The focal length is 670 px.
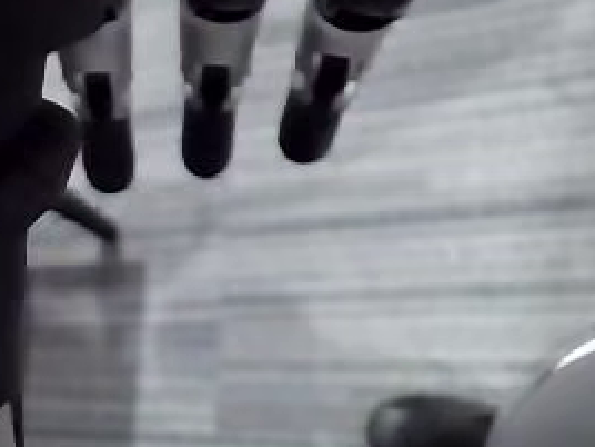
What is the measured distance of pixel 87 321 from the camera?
680mm

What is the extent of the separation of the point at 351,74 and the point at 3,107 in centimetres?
8.7

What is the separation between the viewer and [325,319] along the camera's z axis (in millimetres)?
619

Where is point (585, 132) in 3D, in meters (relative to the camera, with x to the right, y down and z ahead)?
(0.241, -0.075, 0.601)

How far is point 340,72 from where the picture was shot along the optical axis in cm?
12.8

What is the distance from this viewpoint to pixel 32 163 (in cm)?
5.8

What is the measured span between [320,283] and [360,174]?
0.359 feet

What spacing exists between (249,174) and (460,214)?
20.5 centimetres

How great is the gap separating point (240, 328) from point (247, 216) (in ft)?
0.363

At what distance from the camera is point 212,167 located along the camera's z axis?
157mm

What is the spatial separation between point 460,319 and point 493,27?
266 mm

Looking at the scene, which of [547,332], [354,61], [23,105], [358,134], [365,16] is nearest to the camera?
[23,105]

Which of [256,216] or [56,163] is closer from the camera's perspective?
[56,163]

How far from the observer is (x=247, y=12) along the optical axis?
0.101 meters

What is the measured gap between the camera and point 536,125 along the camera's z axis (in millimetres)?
613

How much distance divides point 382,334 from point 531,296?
0.415 feet

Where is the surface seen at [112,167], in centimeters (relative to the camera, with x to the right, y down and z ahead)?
(-4.2, -1.3, 14.7)

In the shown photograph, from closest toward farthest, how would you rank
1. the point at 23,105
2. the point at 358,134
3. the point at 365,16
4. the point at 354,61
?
the point at 23,105 → the point at 365,16 → the point at 354,61 → the point at 358,134

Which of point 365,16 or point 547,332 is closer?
point 365,16

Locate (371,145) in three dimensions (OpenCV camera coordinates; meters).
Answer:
(0.069, -0.072, 0.645)

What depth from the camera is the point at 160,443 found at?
63.0 centimetres

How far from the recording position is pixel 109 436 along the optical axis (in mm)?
644

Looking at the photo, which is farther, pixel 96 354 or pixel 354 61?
pixel 96 354
